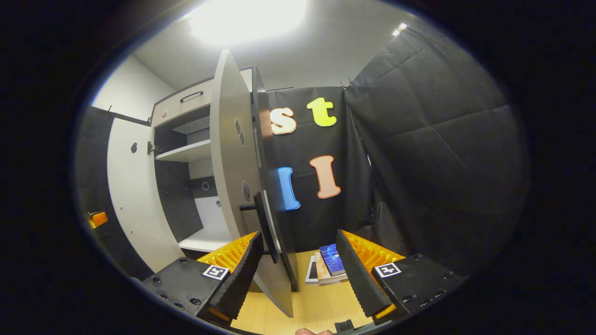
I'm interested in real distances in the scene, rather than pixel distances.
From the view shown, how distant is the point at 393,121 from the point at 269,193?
0.689 m

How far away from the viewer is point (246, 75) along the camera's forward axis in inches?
16.30

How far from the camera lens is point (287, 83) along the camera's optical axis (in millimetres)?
1063

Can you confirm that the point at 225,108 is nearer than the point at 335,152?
Yes

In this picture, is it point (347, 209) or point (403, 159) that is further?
point (347, 209)

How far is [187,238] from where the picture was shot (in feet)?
1.516

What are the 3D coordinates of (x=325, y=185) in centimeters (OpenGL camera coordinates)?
(17.6, -11.4, -98.9)

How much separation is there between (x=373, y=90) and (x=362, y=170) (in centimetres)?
61.7

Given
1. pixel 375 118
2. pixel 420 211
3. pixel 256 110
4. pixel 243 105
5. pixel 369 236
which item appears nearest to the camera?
pixel 243 105

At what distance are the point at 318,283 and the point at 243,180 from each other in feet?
2.192

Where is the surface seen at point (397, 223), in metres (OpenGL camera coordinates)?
(0.597, -0.360, -0.712)

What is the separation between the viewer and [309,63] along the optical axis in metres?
1.058

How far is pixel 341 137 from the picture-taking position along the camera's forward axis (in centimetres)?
103.4

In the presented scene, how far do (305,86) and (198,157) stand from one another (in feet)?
3.423

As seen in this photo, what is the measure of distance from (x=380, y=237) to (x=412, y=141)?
73.1 cm

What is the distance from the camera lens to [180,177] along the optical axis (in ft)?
1.717

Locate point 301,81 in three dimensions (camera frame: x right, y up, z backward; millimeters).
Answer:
(20, 881, -1072)

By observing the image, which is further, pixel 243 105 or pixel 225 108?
pixel 243 105

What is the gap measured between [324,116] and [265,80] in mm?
642

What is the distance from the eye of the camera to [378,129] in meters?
0.744

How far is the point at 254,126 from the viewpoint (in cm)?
41.3

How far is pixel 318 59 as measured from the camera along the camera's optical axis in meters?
1.053

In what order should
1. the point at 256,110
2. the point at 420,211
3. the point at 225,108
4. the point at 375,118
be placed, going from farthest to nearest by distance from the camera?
the point at 375,118, the point at 420,211, the point at 256,110, the point at 225,108
